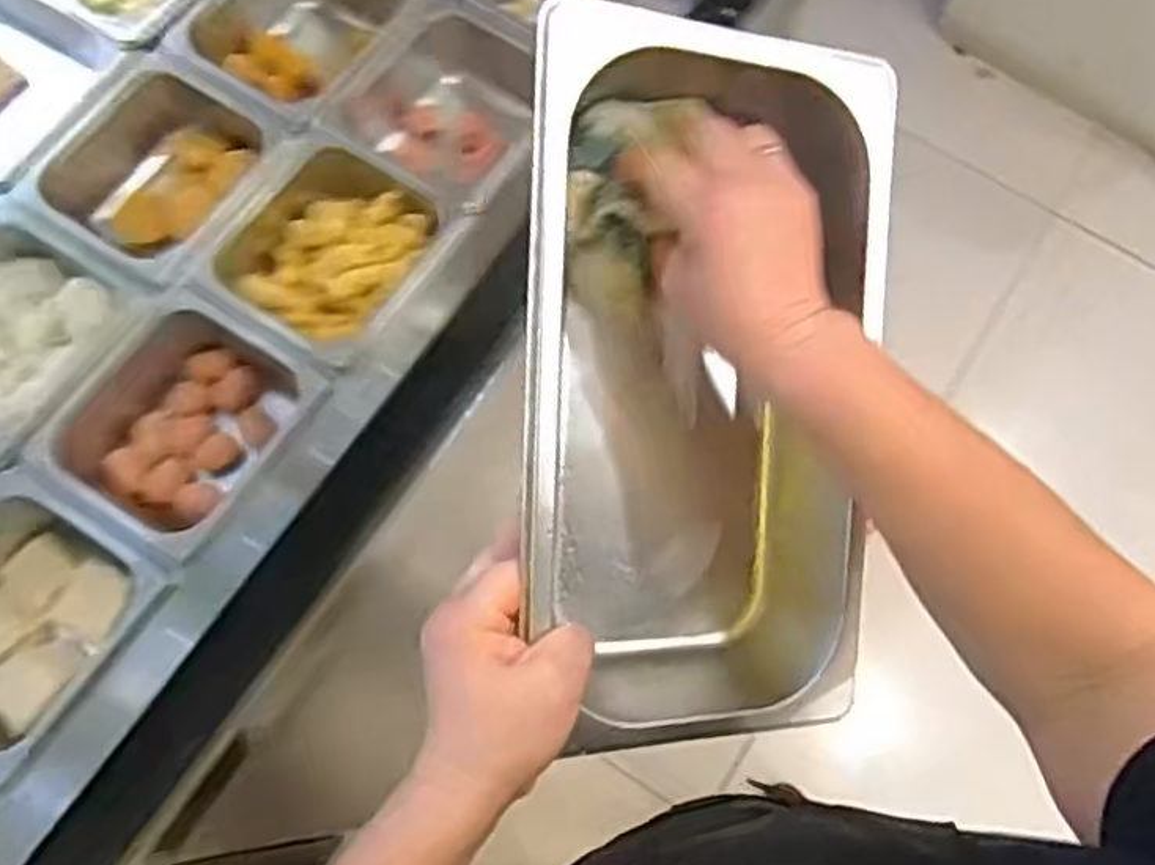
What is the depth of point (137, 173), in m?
0.759
